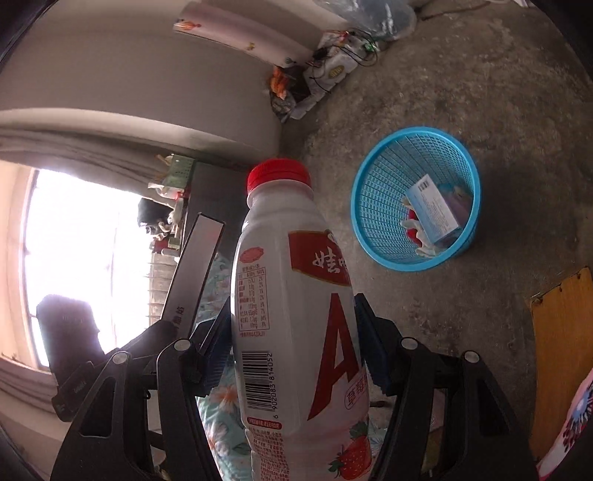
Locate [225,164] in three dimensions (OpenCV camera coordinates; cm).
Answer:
(-40.5, -47.7, 125.9)

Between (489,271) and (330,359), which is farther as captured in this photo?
(489,271)

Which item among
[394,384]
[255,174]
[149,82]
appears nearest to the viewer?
[394,384]

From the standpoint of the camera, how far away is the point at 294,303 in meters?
0.084

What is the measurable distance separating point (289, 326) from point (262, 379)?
0.024 m

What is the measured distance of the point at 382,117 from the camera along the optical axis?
24.60 inches

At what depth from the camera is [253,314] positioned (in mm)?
86

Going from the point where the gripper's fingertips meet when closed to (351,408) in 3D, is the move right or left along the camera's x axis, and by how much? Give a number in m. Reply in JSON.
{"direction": "right", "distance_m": 0.022}

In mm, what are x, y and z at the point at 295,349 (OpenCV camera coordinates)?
(1, 38, 76)

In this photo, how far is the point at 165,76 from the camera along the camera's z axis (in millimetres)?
813

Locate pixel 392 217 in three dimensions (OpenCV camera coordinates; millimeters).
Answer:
(213, -59, 462)

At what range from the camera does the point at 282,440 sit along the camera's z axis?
6.2 cm

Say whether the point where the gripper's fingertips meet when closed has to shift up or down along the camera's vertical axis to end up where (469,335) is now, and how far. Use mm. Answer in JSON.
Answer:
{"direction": "down", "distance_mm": 160}

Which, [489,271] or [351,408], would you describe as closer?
[351,408]

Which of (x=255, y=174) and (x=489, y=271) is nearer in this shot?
(x=255, y=174)

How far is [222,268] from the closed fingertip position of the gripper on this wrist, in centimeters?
57.9

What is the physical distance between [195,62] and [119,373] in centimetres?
144.9

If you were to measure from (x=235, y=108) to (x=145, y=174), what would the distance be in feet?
2.238

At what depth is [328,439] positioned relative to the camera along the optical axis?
64mm

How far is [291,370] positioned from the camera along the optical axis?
0.073 metres

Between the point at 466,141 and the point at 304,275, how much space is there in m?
0.580

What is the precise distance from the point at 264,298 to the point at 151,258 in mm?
2482

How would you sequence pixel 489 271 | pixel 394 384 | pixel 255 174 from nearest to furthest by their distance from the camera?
pixel 394 384, pixel 255 174, pixel 489 271

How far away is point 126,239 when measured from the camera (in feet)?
6.207

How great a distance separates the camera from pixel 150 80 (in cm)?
77.1

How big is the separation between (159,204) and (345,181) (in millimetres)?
1302

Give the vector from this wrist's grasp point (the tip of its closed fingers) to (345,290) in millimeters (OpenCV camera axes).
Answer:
(21, -17, -35)
